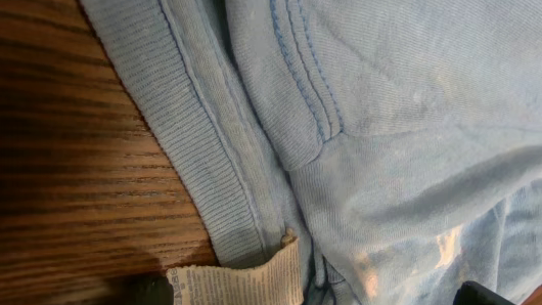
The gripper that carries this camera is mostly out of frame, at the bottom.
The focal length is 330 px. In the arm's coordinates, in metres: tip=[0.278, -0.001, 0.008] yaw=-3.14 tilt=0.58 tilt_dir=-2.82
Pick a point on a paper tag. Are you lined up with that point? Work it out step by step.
Paper tag: at (234, 303)
Spot straight below the gripper: (278, 259)
Offset right in the picture ≈ -0.016 m
Offset up in the picture ≈ -0.012 m
Picture right, in the arm's axes = (cos(yaw), sin(yaw)) = (cos(-3.14), sin(-3.14)) = (-1.000, -0.002)
Picture up, in the arm's axes = (-sin(yaw), cos(yaw)) = (0.002, -1.000)
Move = offset right * picture right + offset up * picture up = -0.016 * (-1.000, -0.002) + (-0.012) * (0.002, -1.000) = (0.016, 0.012) m
Target = tip + move = (0.278, -0.001) + (0.016, 0.012) = (0.294, 0.011) m
Distance to move = sqrt(0.016^2 + 0.012^2) = 0.02000 m
Lined up (within 0.02 m)? 0.02000 >= 0.02, so no
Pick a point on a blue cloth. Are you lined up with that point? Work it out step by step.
Blue cloth: at (402, 123)
Spot straight below the gripper: (278, 259)
Offset right in the picture ≈ 0.053 m
Offset up in the picture ≈ 0.043 m
Picture right, in the arm's axes = (cos(yaw), sin(yaw)) = (cos(-3.14), sin(-3.14)) = (-1.000, -0.002)
Picture up, in the arm's axes = (-sin(yaw), cos(yaw)) = (0.002, -1.000)
Move = offset right * picture right + offset up * picture up = 0.053 * (-1.000, -0.002) + 0.043 * (0.002, -1.000) = (-0.053, -0.043) m
Target = tip + move = (0.278, -0.001) + (-0.053, -0.043) = (0.225, -0.044) m
Distance to move = sqrt((-0.053)^2 + (-0.043)^2) = 0.068 m
Lined up (within 0.02 m)? 0.068 >= 0.02, so no
